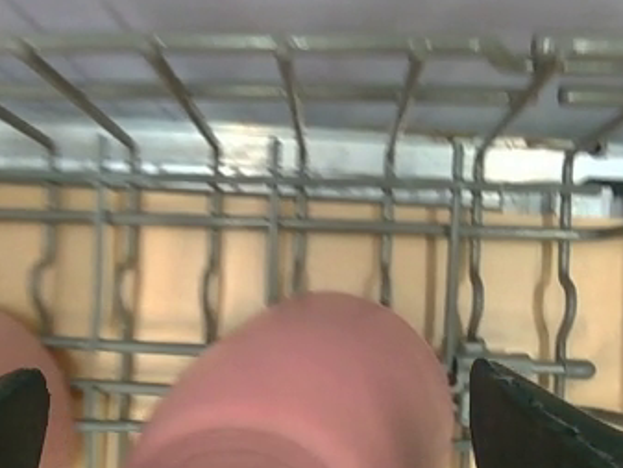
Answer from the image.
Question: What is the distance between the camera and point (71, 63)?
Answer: 0.207 metres

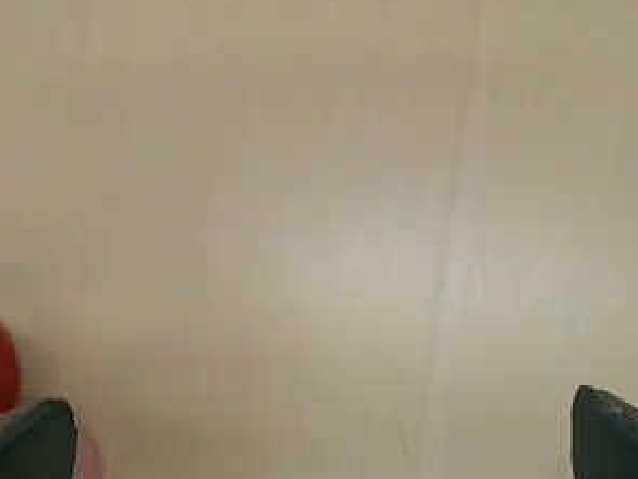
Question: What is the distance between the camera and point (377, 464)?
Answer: 0.412 metres

